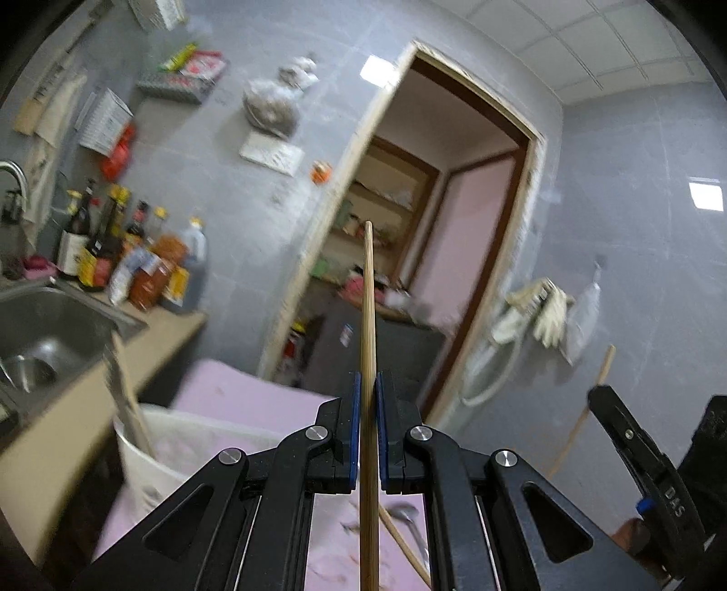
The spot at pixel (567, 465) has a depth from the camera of 22.7 inches.
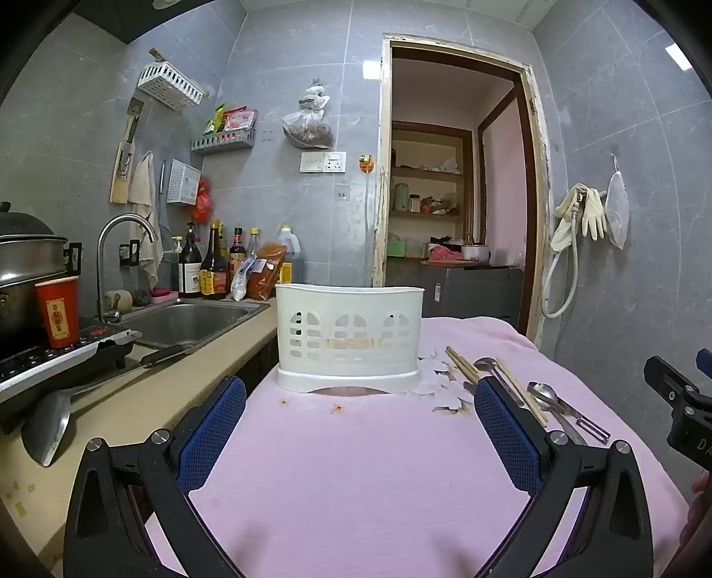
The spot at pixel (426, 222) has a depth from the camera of 88.1 inches.
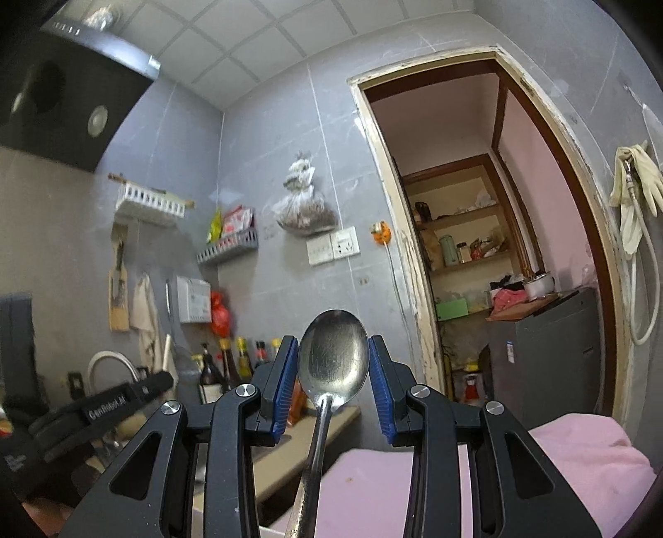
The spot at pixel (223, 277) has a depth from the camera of 39.7 inches.
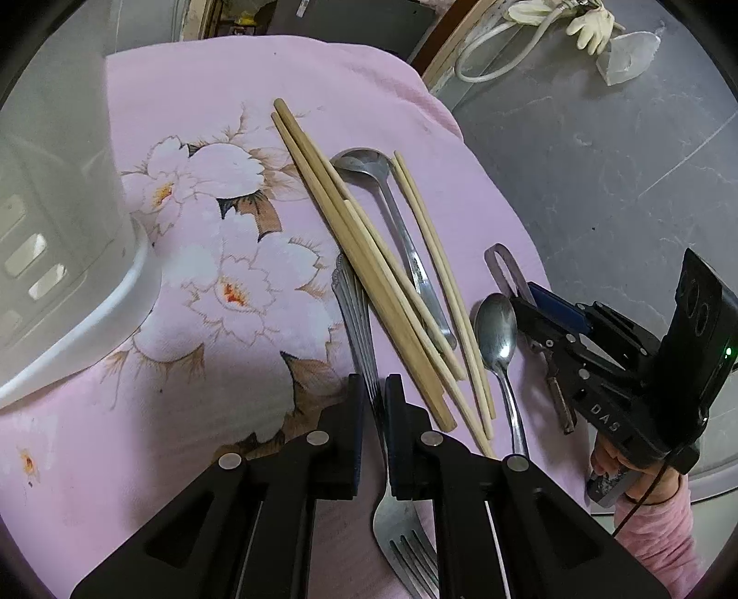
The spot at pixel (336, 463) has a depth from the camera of 2.8 inches.
